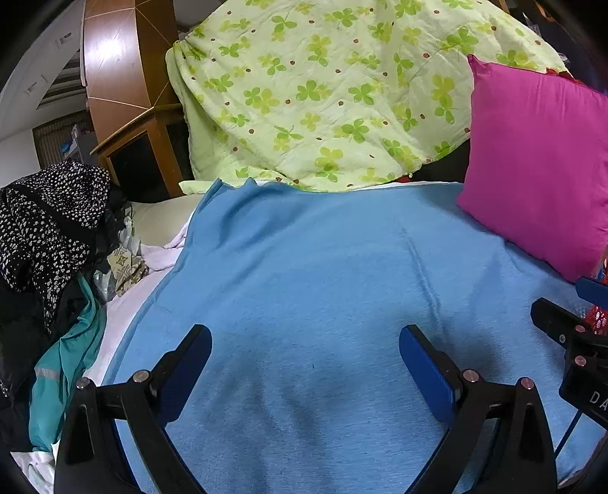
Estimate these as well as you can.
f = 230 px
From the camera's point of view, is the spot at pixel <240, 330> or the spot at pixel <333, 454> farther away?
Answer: the spot at pixel <240, 330>
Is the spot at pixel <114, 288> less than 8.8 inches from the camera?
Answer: no
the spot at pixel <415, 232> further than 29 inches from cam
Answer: no
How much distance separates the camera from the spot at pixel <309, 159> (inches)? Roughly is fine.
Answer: 28 inches
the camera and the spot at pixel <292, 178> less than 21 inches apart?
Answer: no
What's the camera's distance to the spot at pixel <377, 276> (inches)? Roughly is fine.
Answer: 14 inches
